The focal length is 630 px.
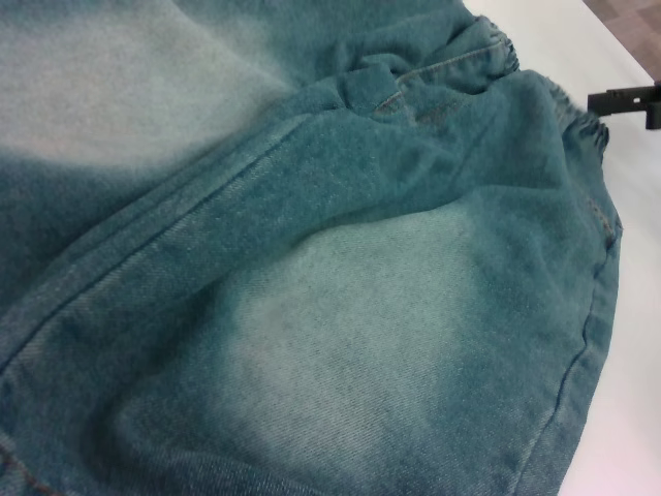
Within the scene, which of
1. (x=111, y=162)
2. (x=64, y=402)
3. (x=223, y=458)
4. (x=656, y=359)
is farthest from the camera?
(x=656, y=359)

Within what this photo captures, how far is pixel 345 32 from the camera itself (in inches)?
14.80

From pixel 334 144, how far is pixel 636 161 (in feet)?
1.251

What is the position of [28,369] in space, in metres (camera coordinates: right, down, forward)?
(-0.074, 0.030, 0.160)

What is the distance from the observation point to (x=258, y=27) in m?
0.338

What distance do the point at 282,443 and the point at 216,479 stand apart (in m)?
0.027

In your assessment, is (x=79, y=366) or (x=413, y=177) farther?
(x=413, y=177)

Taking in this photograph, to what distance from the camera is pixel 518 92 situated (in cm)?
41.3

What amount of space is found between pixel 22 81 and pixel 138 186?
63 mm

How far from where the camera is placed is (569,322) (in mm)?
340

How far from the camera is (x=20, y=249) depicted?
0.195 m

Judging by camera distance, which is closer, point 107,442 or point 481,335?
point 107,442

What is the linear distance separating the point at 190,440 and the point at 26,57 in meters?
0.160

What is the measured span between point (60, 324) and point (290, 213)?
0.097 metres

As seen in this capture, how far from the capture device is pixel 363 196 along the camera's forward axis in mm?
272

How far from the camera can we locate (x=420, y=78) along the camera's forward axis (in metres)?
0.402

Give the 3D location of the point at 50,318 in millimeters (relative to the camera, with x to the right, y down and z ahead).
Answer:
(-70, 17, 163)

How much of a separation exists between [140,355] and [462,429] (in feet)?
0.449

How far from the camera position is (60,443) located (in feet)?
0.558

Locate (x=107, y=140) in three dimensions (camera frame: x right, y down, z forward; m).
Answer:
(-0.083, -0.043, 0.243)

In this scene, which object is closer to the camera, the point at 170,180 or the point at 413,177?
the point at 170,180

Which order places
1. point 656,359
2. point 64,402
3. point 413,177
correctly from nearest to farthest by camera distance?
point 64,402
point 413,177
point 656,359

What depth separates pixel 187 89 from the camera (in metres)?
0.283
